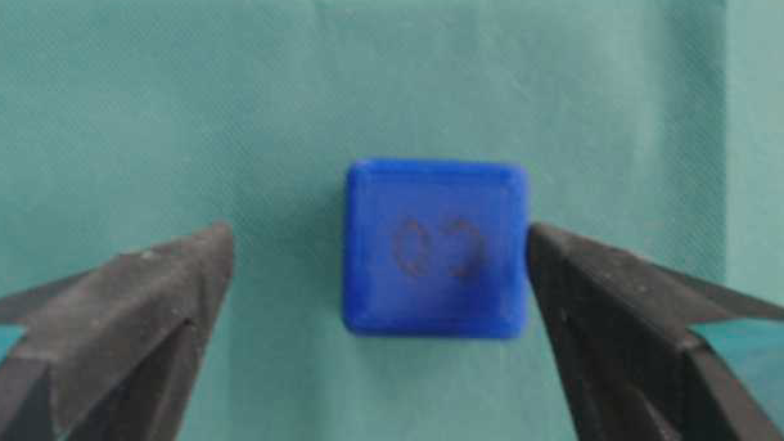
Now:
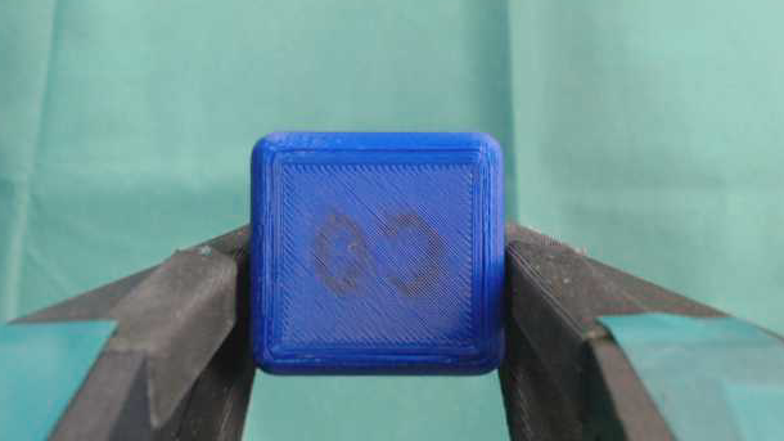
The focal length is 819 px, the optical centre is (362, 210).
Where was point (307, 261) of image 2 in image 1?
moved
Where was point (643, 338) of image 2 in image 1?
on the gripper
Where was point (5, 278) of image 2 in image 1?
out of view
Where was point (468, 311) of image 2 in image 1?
moved
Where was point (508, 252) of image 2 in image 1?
on the gripper
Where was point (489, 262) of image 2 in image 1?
moved
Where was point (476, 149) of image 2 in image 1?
moved
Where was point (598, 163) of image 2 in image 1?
out of view
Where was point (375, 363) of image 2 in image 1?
moved
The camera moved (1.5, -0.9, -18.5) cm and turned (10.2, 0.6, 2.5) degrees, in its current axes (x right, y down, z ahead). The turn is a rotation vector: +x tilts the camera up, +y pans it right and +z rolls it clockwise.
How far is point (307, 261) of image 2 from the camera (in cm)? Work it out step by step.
Same point in image 1: it moved, so can't triangulate
Depth by eye ~ 13.6 cm
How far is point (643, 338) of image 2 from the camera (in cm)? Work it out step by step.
Same point in image 1: it moves with the camera, so can't triangulate
Depth by eye ~ 9.8 cm
